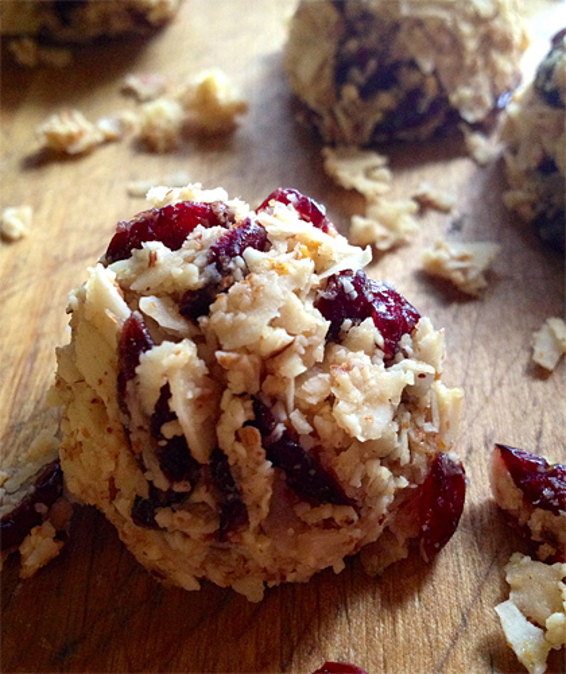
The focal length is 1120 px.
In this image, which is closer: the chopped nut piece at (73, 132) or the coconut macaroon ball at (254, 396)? Going with the coconut macaroon ball.
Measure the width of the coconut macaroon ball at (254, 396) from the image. About 0.041 metres, judging by the image.
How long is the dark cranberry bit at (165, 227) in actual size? About 0.012 metres.
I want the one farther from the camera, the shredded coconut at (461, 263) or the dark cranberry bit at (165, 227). It's the shredded coconut.
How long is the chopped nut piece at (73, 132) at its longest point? Around 0.011 metres long.
